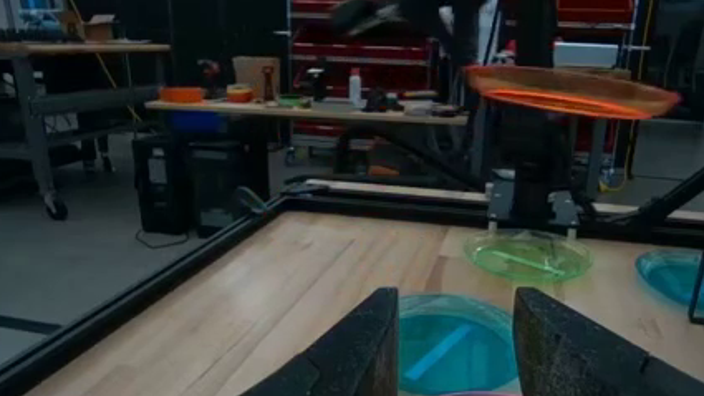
**Give me the range from the camera to the point at <32, 295>. In m, please.**
2.54

**Estimate the camera's range to the point at <43, 232>. In m, please.**
3.34

**Is it more than 0.43 metres from the camera to the point at <668, 279>? True or false?**
True.

**Work out how far the point at <171, 32> is from the camera's viewpoint. In m, please.**
4.11

**I want to know how far the point at <385, 98> is from the camera. In m, please.**
3.25

**How far is the point at <598, 251> from where the picture was taken, in m?**
0.65

**Where along the depth axis is the point at <371, 231>, counting from the camera, in m?**
0.73

